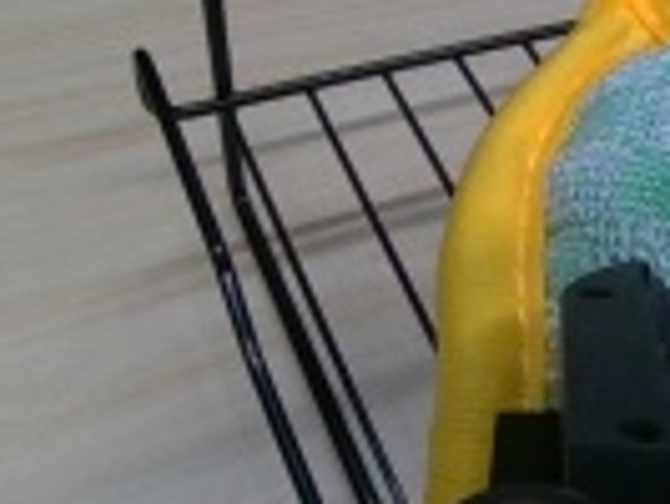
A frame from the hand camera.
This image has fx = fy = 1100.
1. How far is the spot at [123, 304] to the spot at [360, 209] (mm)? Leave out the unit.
59
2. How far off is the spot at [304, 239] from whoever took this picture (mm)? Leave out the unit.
267
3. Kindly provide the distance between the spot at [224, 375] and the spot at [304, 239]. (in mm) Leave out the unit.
41
